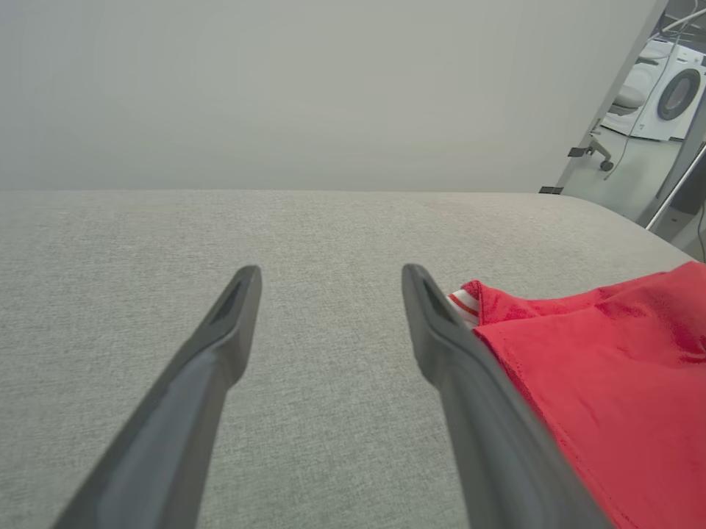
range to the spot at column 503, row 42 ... 599 mm
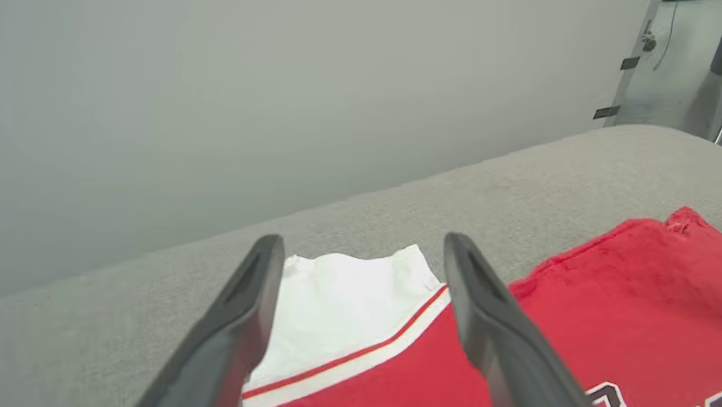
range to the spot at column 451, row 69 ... 623 mm
